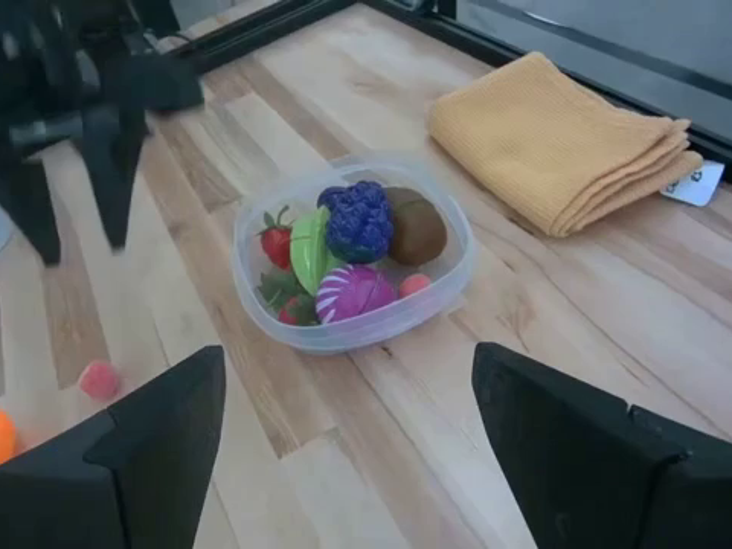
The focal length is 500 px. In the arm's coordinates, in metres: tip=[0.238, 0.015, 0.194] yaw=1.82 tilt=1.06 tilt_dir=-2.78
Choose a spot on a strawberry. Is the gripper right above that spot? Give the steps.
Strawberry: at (275, 241)
Spot straight below the gripper: below the picture
Error right in the picture ≈ -0.073 m
Error up in the picture ≈ 0.222 m
Picture right, in the arm's axes = (cos(yaw), sin(yaw)) = (cos(1.82), sin(1.82)) = (-0.247, 0.969)
Picture up, in the arm's axes = (-sin(yaw), cos(yaw)) = (-0.969, -0.247)
Move = error right × picture right + error up × picture up = -0.073 × (-0.247, 0.969) + 0.222 × (-0.969, -0.247) = (-0.197, -0.126) m
Goal = tip + move = (0.238, 0.015) + (-0.197, -0.126) = (0.041, -0.111) m
Length of the move = √((-0.197)² + (-0.126)²) = 0.234 m
Lined up (within 0.02 m)? 0.234 ≥ 0.02, so no
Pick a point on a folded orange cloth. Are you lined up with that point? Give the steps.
Folded orange cloth: at (561, 134)
Spot straight below the gripper: below the picture
Error right in the picture ≈ 0.173 m
Error up in the picture ≈ 0.308 m
Picture right, in the arm's axes = (cos(yaw), sin(yaw)) = (cos(1.82), sin(1.82)) = (-0.247, 0.969)
Picture up, in the arm's axes = (-sin(yaw), cos(yaw)) = (-0.969, -0.247)
Move = error right × picture right + error up × picture up = 0.173 × (-0.247, 0.969) + 0.308 × (-0.969, -0.247) = (-0.341, 0.092) m
Goal = tip + move = (0.238, 0.015) + (-0.341, 0.092) = (-0.103, 0.107) m
Length of the move = √((-0.341)² + 0.092²) = 0.353 m
Lined up (within 0.02 m)? 0.353 ≥ 0.02, so no
